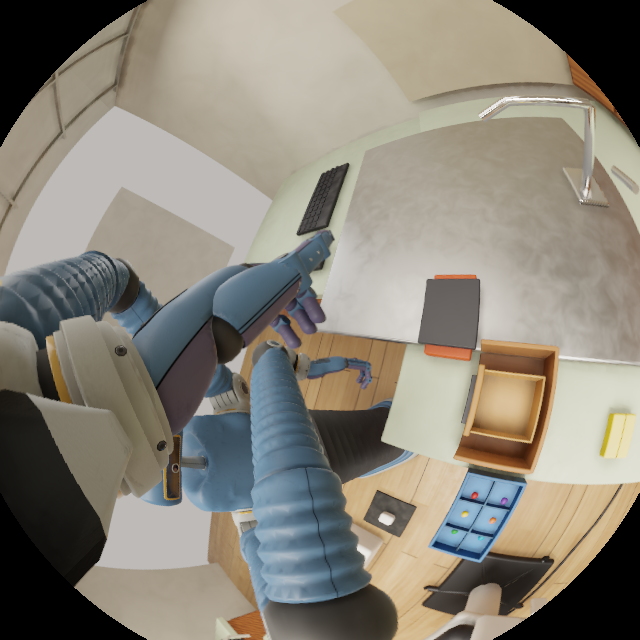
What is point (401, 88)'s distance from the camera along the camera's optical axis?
0.75 meters

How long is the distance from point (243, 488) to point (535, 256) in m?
0.94

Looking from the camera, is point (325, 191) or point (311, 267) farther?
point (325, 191)

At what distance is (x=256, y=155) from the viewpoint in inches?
68.40

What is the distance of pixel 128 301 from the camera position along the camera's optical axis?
319mm

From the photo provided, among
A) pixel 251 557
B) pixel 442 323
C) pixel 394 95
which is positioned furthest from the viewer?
pixel 394 95

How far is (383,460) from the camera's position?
32.26 inches

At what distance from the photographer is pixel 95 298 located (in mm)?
117

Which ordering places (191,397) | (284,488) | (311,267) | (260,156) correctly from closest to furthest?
(191,397)
(311,267)
(284,488)
(260,156)

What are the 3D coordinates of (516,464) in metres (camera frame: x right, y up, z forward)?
(0.344, -0.253, 0.210)

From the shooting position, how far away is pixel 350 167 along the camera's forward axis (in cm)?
121.6

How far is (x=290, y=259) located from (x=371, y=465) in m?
0.94

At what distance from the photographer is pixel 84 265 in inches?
4.43

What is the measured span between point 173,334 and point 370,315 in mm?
562

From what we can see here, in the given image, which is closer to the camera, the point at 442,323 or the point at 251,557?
the point at 251,557

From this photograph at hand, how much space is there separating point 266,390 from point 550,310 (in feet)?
1.88

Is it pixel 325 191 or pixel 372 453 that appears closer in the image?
pixel 372 453

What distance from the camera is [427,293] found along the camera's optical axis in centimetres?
46.9

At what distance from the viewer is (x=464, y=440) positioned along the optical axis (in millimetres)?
338

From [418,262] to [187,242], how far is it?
487.2 cm

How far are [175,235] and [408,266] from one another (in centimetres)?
487.3

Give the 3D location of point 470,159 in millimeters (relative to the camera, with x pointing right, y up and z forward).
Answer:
(523, 558, 486)

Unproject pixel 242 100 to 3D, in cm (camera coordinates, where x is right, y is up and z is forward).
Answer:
(-64.1, 181.6, 107.2)
